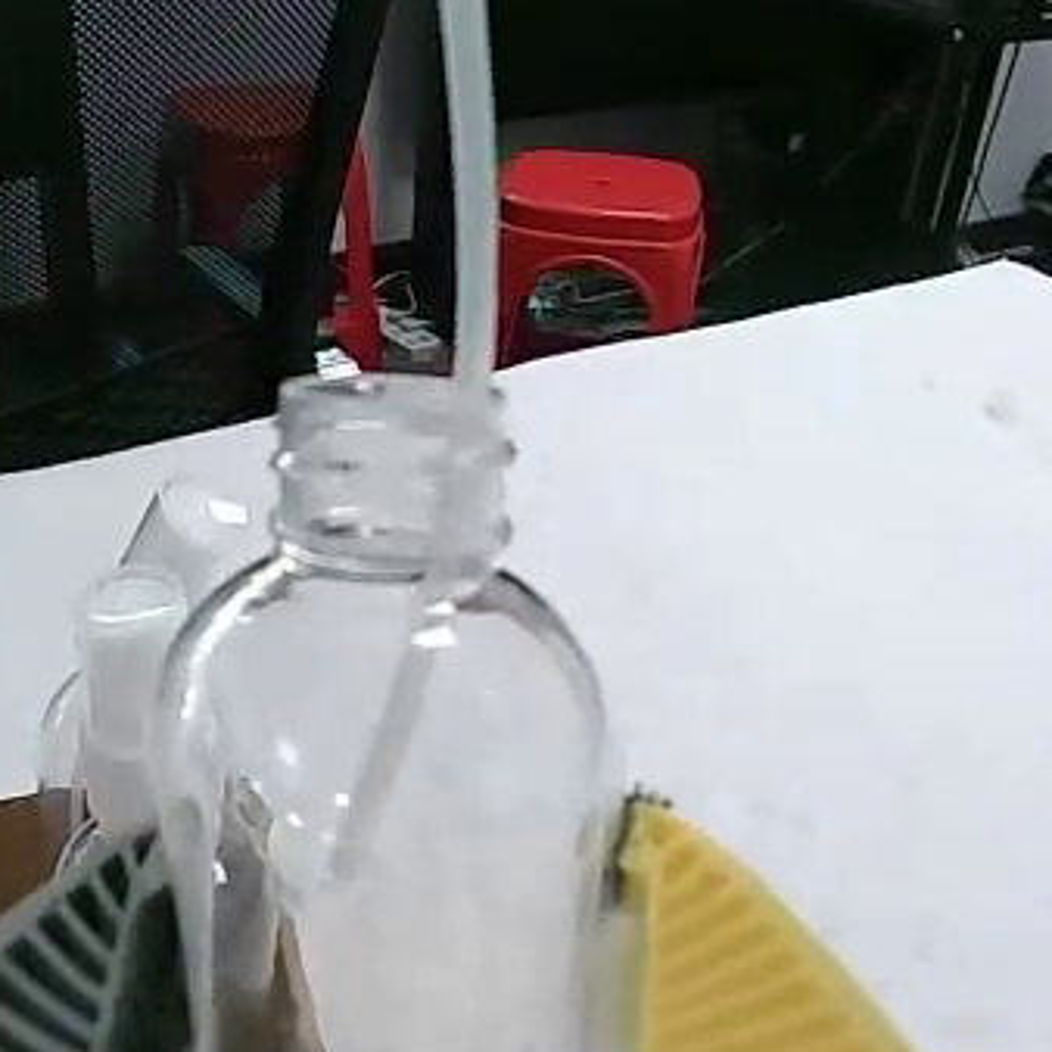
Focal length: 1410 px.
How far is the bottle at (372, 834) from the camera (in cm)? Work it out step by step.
Actual span ≈ 4.0 cm
Endpoints: (166, 834), (608, 834)
Span in pixels = 608 - 166 = 442 px
Distance from the camera = focal length × actual span / span in pixels = 1410 × 4.0 / 442 = 12.8 cm
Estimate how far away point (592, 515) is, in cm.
52.2
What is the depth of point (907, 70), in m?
2.19
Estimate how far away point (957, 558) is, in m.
0.51
